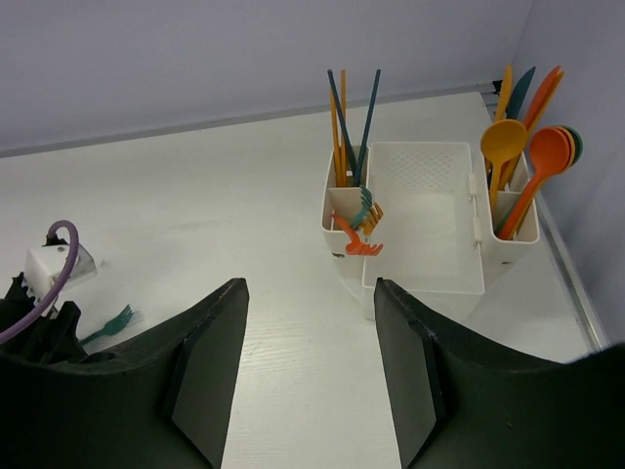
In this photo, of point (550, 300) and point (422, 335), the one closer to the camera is point (422, 335).
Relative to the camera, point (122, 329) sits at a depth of fifty-one centimetres.
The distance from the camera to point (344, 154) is forty-five centimetres.
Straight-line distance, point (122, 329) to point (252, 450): twenty-three centimetres.
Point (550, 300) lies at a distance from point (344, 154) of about thirty centimetres.
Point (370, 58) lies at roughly sixty-three centimetres from the camera.
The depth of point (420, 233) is fifty-two centimetres.
